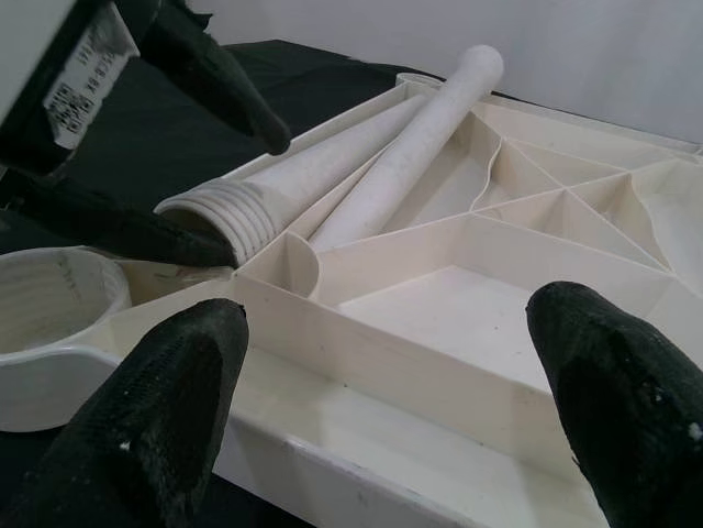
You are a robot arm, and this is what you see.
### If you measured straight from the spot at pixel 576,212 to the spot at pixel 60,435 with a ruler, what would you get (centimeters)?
It comes to 29.0 cm.

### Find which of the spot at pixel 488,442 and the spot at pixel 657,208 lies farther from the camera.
The spot at pixel 657,208 is the farther one.

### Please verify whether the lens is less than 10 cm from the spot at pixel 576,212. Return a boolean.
false

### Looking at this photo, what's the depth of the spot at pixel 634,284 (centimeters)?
Estimated at 22.2 cm.

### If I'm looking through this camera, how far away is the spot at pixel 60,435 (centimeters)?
Roughly 6.0 cm from the viewpoint.

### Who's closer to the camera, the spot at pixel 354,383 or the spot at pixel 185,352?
The spot at pixel 185,352.

